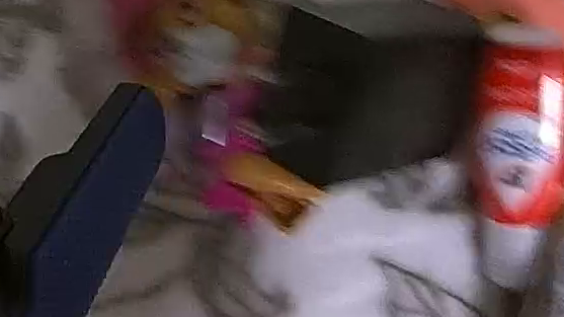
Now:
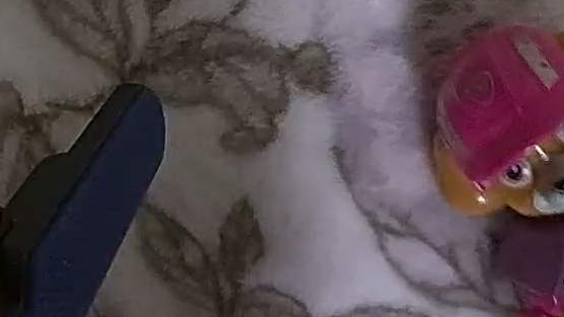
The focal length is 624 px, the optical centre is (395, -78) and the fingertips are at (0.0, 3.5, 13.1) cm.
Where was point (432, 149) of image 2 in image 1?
[127, 60]
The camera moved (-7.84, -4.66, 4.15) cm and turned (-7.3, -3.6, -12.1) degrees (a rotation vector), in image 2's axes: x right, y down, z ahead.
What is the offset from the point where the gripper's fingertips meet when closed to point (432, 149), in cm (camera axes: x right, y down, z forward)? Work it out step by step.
Same point in image 1: (127, 60)
Lens distortion: too large to triangulate
Depth ≈ 13.3 cm
Right of the camera ≈ 0.8 cm
Down from the camera ≈ 5.1 cm
Offset = (right, down, depth) − fingertips = (0.8, 5.1, 13.3) − (0.0, 3.5, 13.1) = (0.8, 1.6, 0.2) cm
Would closing now pinch that exact spot? maybe
